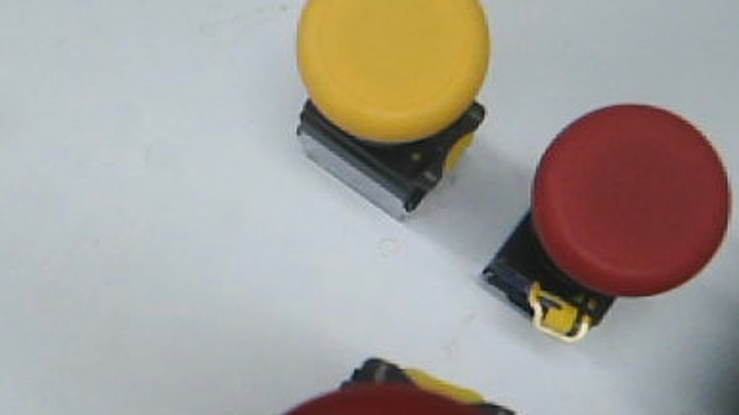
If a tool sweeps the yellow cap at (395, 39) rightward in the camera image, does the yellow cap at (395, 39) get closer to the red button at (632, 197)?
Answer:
yes
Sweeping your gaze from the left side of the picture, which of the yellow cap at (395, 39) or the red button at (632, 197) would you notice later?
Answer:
the red button
